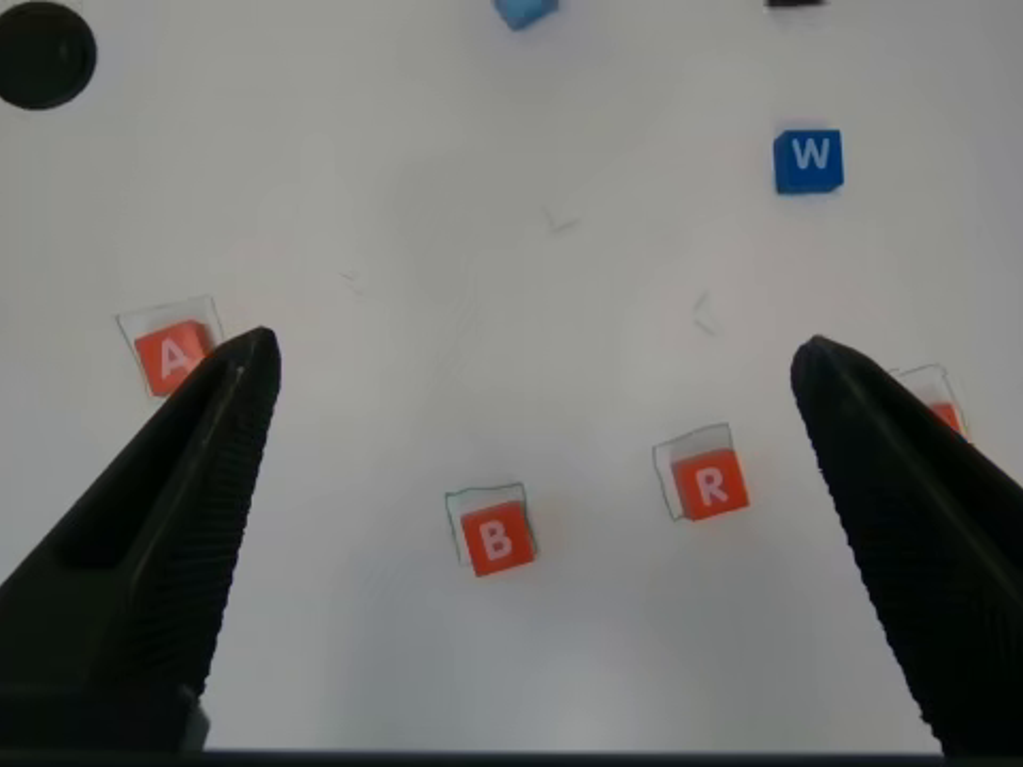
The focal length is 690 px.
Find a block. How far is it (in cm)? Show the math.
Location: (810, 167)
Opposite edges: (774, 162), (842, 162)
Size in pixels = 842 - 774 = 68 px
True size ~ 3.5 cm
Depth = focal length * true size / size in pixels = 690 * 3.5 / 68 = 35.5 cm
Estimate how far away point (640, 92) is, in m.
0.366
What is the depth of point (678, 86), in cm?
36.7
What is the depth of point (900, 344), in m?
0.363
